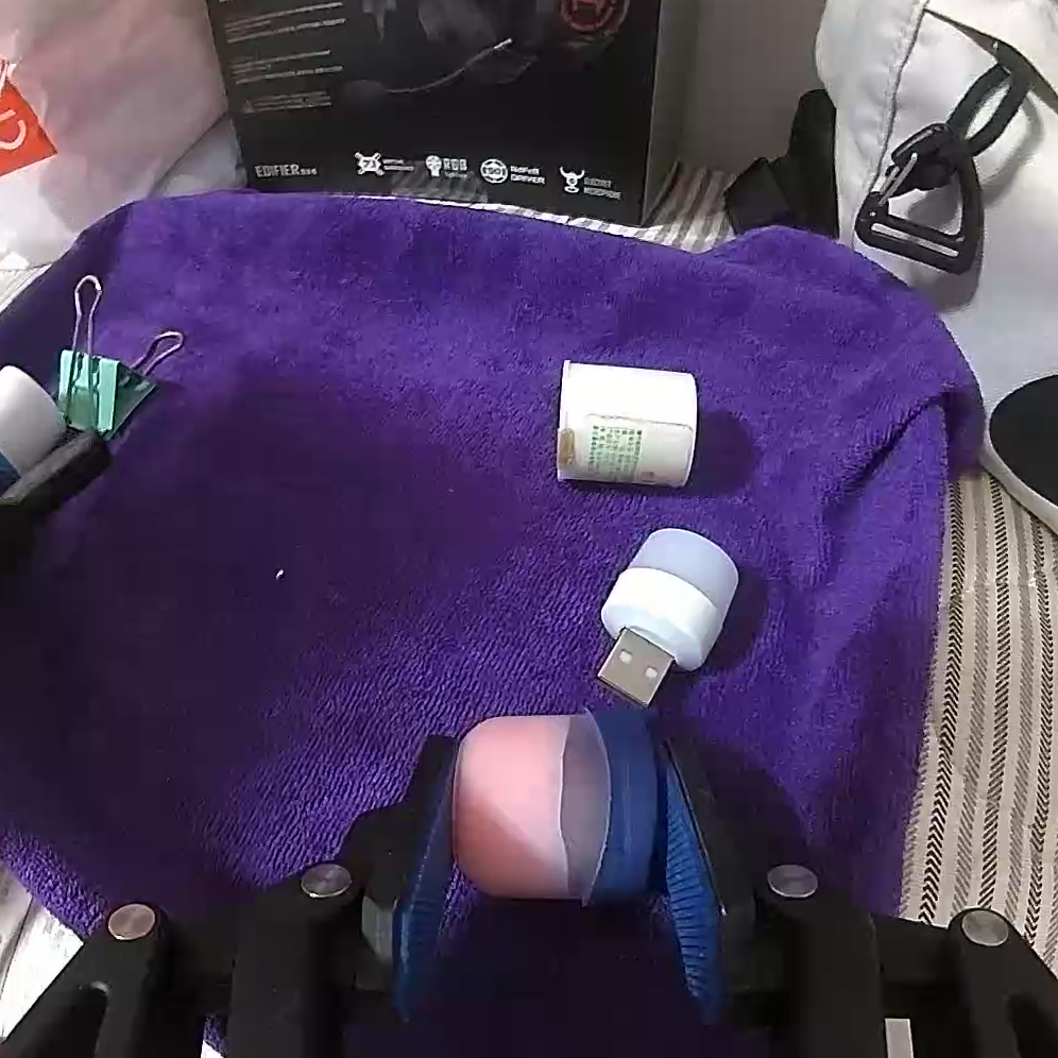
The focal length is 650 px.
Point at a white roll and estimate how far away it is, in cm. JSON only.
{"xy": [625, 422], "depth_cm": 14.1}
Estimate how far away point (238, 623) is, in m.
0.14
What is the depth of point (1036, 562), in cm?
15.9
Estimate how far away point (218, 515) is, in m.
0.16
